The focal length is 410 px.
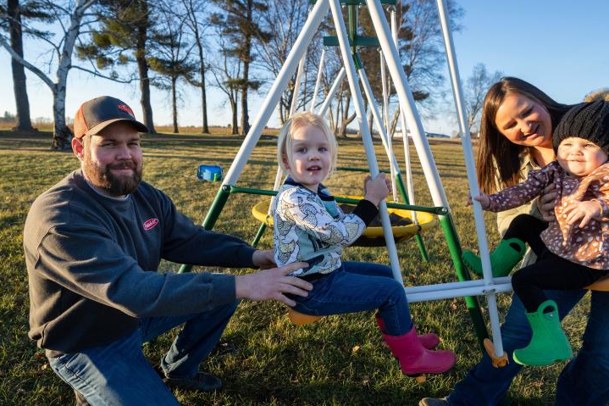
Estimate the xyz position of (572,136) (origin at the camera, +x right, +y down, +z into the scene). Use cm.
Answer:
(131, -32, 203)

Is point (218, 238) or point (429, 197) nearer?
point (218, 238)

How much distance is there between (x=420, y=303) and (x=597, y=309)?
1.81 meters

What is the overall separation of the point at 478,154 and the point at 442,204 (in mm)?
640

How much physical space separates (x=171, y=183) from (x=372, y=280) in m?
8.65

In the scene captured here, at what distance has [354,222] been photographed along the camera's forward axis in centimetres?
195

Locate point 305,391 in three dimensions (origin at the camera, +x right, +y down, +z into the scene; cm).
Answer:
(1, 125, 266)

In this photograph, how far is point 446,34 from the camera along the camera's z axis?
84.4 inches

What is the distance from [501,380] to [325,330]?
1425 mm

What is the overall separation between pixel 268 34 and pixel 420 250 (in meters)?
22.5

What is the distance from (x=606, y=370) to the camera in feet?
6.84

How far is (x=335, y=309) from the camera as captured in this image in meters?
2.01

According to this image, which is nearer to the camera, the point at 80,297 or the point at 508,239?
the point at 80,297

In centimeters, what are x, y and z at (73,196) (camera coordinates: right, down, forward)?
(-115, -3, 205)

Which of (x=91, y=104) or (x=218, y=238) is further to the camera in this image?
(x=218, y=238)

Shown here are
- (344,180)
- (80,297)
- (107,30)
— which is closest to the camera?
(80,297)

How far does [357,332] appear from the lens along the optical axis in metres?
3.36

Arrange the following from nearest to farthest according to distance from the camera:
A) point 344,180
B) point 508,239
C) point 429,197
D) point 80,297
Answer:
point 80,297 < point 508,239 < point 429,197 < point 344,180

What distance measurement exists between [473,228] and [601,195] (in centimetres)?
502

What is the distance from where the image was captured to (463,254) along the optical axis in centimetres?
258

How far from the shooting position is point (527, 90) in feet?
7.49

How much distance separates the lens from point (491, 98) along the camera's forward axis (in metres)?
2.32

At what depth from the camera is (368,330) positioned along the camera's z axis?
338 cm
